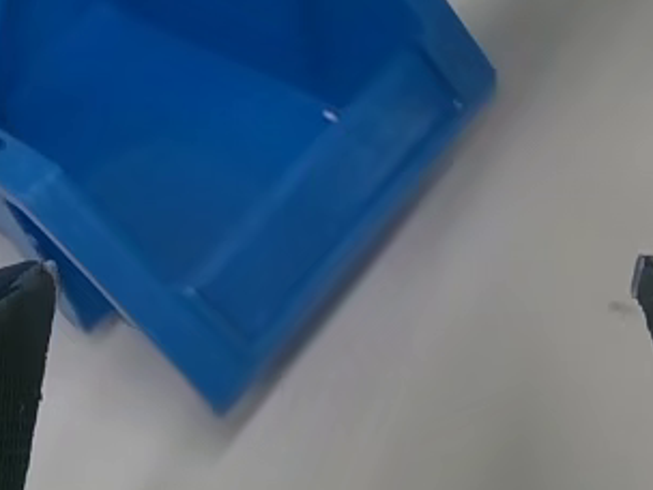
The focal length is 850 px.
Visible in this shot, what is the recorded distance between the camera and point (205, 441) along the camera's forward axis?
8.50 inches

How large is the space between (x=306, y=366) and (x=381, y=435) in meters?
0.028

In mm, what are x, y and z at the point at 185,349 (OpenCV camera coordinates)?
(-32, 23, 189)

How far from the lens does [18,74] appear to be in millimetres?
299

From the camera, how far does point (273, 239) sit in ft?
0.637

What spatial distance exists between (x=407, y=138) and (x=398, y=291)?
0.043 meters

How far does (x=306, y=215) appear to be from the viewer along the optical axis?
0.199m

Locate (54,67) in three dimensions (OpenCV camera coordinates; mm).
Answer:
(-99, -65, 303)

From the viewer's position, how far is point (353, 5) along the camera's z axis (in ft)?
0.784

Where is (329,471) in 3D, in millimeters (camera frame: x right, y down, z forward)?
(1, 55, 208)

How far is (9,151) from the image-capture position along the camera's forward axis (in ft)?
0.584

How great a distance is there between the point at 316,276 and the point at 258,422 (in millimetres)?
44

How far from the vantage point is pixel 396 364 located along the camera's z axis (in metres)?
0.222

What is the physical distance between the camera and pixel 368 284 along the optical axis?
0.237 m

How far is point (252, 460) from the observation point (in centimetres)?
21.2
